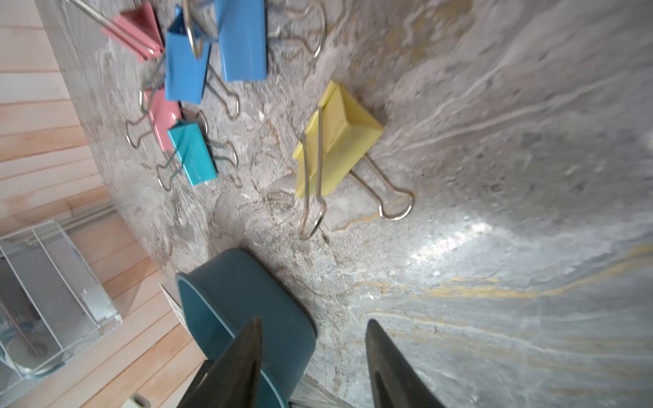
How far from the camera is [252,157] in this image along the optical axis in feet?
0.601

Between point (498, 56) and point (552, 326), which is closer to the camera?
point (498, 56)

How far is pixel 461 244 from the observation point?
4.40 inches

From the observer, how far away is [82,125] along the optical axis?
0.512m

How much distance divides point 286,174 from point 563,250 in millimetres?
146

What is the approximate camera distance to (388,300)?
6.26 inches

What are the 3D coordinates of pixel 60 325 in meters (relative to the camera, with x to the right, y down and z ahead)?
(-0.628, 0.288, 0.564)

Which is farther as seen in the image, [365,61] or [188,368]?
[188,368]

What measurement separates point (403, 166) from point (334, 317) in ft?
0.506

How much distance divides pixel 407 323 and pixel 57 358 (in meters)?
0.814

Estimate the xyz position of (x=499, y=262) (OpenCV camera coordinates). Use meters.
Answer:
(0.085, 0.026, 0.105)

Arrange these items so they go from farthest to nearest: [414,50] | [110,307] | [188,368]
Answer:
[188,368]
[110,307]
[414,50]

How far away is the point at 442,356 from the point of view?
15.0 cm

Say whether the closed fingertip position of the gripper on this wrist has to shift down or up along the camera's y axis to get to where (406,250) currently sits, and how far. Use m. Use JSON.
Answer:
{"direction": "up", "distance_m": 0.024}

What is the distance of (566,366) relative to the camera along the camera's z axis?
0.106 metres

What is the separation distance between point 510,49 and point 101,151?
0.689 metres

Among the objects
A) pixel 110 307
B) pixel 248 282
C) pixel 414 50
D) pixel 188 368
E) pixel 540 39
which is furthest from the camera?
pixel 188 368

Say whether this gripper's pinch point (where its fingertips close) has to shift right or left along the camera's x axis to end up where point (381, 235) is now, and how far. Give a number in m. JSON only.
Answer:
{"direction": "right", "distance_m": 0.040}

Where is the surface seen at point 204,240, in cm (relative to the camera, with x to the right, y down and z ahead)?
(-16.1, 5.4, 33.8)

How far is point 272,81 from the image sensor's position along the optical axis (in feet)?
0.459

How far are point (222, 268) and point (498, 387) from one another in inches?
8.97

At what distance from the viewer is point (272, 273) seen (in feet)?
0.818

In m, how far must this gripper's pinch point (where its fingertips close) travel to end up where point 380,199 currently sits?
0.071

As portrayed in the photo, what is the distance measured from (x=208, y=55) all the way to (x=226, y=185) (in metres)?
0.106

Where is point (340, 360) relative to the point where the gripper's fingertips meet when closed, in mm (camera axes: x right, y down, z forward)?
(27, 105, 145)

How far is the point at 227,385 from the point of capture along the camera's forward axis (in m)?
0.062

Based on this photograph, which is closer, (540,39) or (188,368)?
(540,39)
